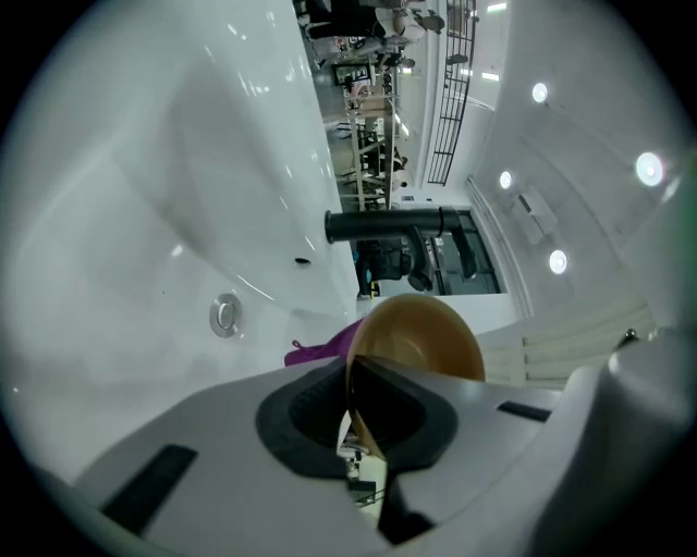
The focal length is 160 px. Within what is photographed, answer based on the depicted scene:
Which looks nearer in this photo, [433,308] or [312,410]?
[312,410]

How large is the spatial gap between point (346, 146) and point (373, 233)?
162.0 cm

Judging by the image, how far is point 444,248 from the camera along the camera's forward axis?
4.418 metres

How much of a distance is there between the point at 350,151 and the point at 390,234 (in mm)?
1578

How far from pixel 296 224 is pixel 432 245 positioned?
5.014m

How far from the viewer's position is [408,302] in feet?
0.426

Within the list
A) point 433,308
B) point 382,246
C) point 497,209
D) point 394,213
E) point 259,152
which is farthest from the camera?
point 497,209

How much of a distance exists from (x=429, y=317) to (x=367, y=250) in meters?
1.973

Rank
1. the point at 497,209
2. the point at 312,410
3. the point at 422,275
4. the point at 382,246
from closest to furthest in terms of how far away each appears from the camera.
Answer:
the point at 312,410 < the point at 422,275 < the point at 382,246 < the point at 497,209

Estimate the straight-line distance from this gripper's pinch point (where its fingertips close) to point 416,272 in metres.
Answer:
0.102

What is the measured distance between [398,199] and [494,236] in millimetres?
3133

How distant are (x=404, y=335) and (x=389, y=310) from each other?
33 mm

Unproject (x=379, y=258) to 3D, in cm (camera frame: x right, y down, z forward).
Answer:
(40.9, -23.3, 218.9)

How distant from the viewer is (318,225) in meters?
0.200

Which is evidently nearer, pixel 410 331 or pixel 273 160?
pixel 273 160

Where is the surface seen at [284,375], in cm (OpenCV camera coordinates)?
(-3.3, 5.1, 7.3)

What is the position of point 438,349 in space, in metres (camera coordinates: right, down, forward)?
(0.083, 0.070, 0.135)

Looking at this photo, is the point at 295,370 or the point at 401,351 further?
the point at 401,351

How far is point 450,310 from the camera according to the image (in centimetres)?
13.2

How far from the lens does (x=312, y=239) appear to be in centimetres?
19.4

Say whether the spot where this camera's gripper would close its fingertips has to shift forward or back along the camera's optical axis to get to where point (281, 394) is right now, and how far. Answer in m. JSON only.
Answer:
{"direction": "back", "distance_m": 0.052}

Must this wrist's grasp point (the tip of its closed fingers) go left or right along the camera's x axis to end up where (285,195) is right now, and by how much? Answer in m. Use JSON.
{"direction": "left", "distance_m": 0.066}

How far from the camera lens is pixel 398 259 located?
7.409ft

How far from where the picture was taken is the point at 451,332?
0.133 meters

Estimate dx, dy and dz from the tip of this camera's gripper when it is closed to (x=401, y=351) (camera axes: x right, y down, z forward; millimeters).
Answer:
(39, 16, 27)

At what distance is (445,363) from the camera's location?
0.131 metres

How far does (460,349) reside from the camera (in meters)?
0.129
